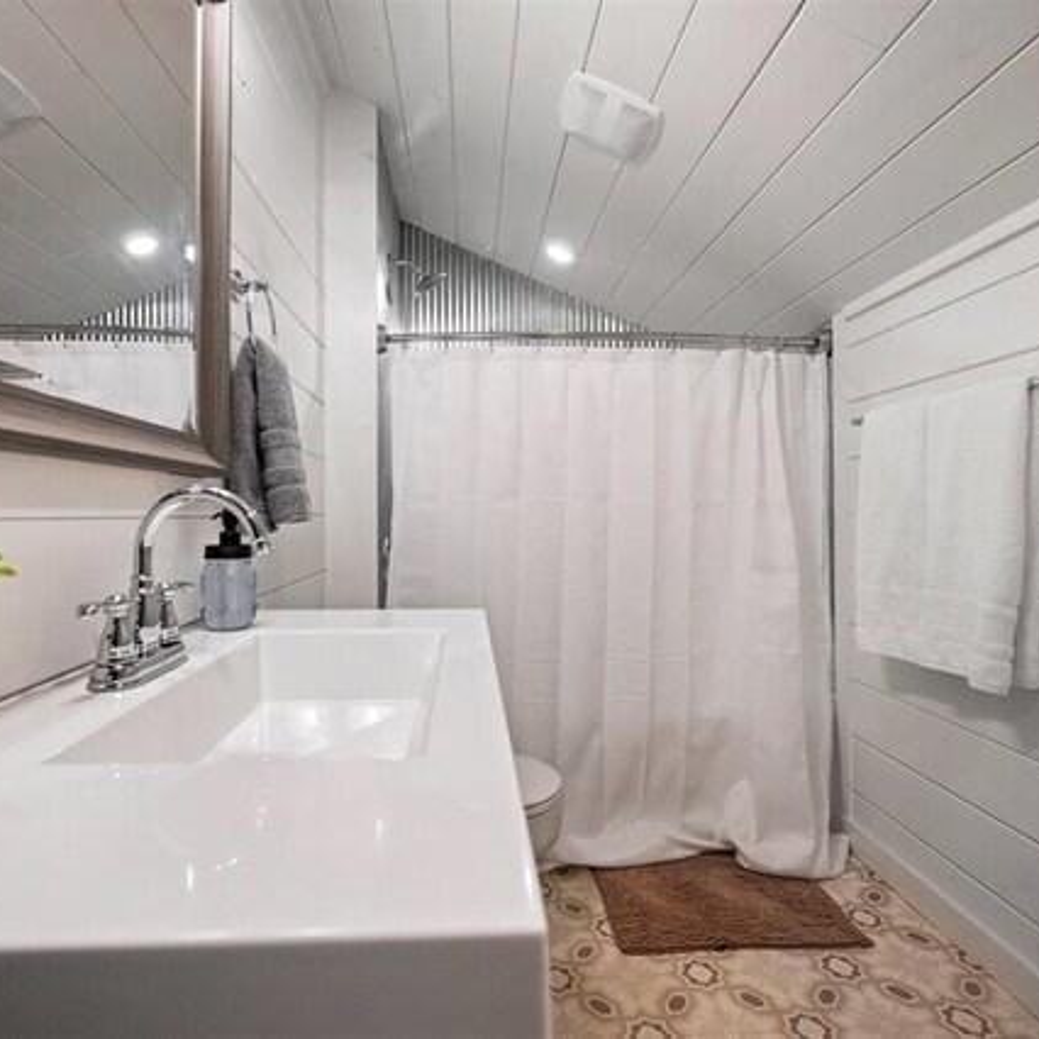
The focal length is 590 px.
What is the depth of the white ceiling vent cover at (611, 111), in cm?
141.2
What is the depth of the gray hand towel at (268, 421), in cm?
112.1
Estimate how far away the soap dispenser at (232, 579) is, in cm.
95.5
